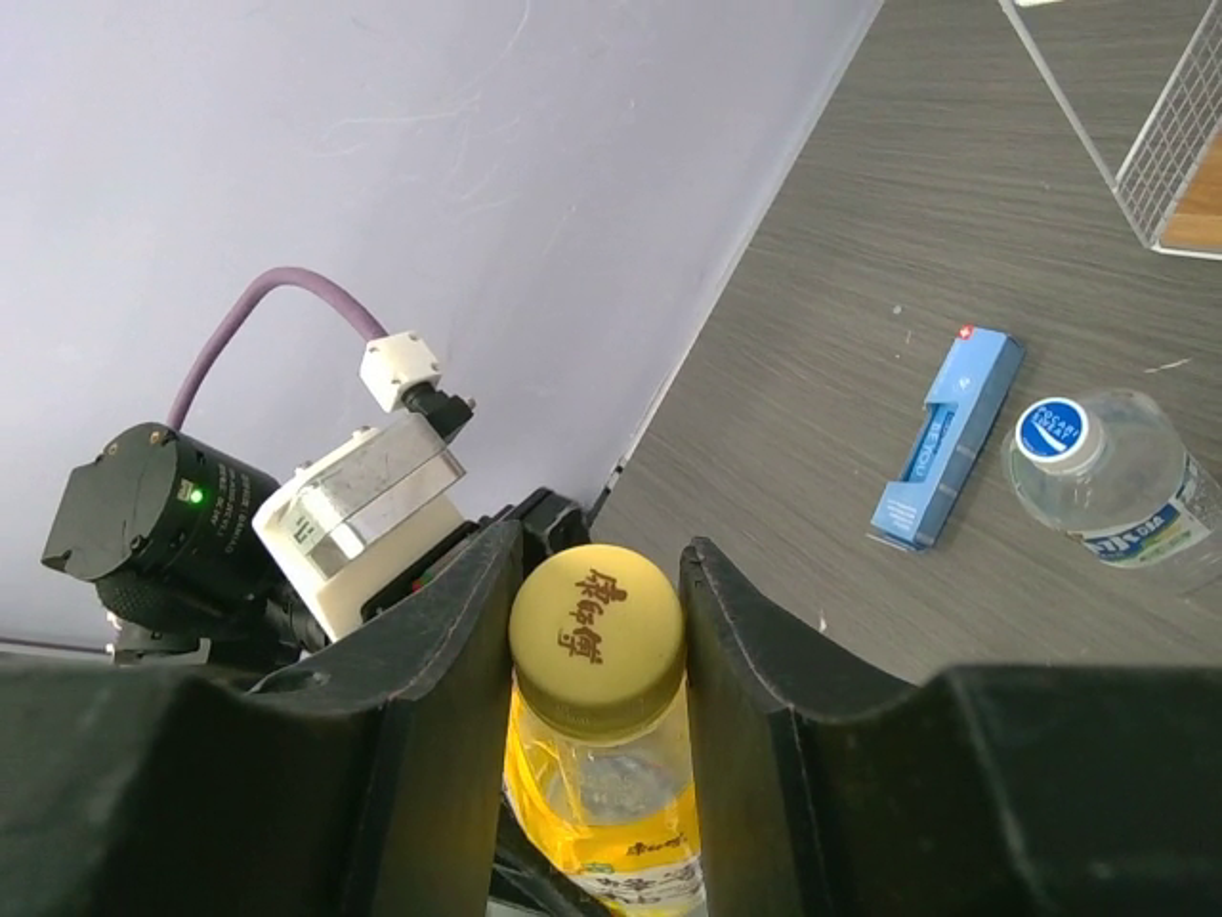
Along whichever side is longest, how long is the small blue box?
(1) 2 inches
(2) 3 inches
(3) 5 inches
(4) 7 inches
(4) 7 inches
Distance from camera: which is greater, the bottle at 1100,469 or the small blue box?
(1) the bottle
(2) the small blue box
(2) the small blue box
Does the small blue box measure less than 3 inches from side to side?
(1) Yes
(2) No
(1) Yes
